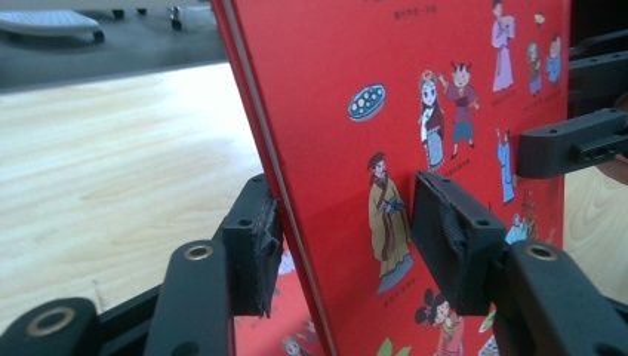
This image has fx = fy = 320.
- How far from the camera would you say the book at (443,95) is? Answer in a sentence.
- Looking through the camera, the book at (443,95) is about 4.1 in away.
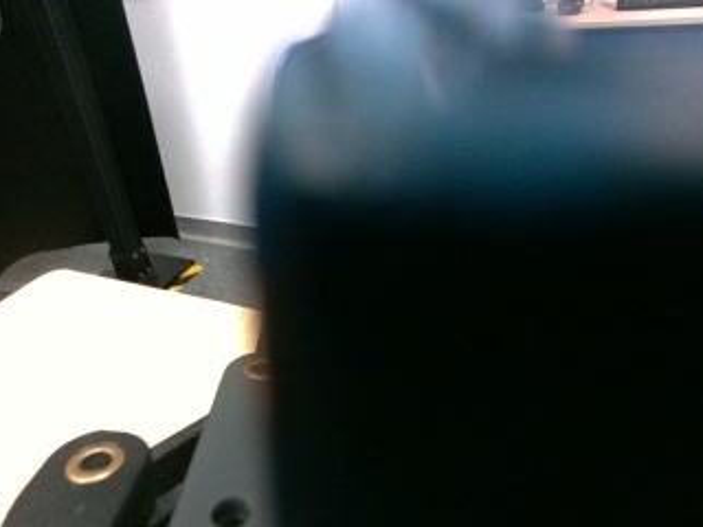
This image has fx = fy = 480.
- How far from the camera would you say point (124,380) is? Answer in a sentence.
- Looking through the camera, point (124,380) is about 16.3 in away.
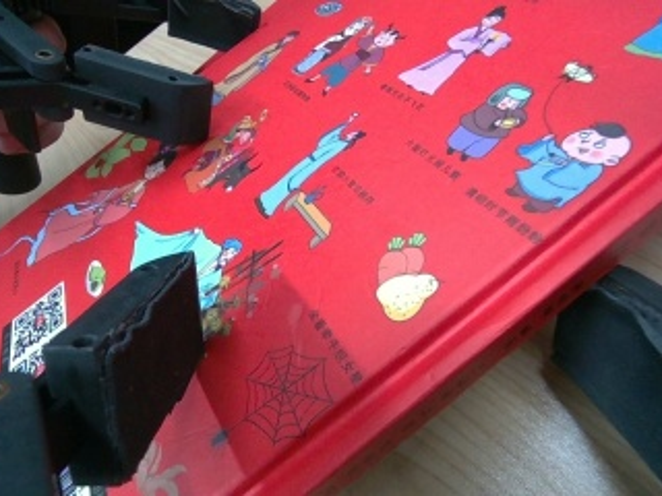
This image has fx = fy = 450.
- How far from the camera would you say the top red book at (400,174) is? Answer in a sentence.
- Looking through the camera, the top red book at (400,174) is about 3.7 in away.
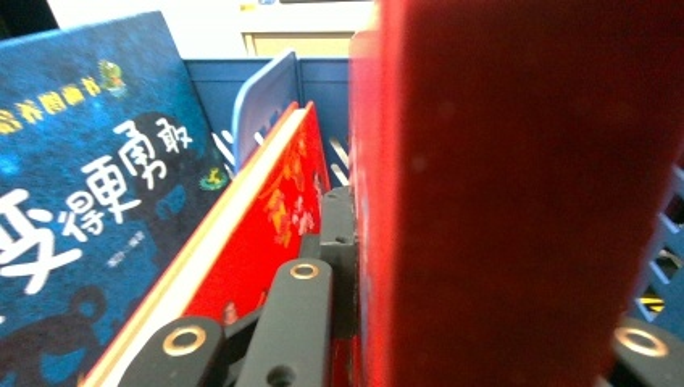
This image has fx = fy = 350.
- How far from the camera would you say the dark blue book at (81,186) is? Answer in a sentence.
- Looking through the camera, the dark blue book at (81,186) is about 5.6 in away.
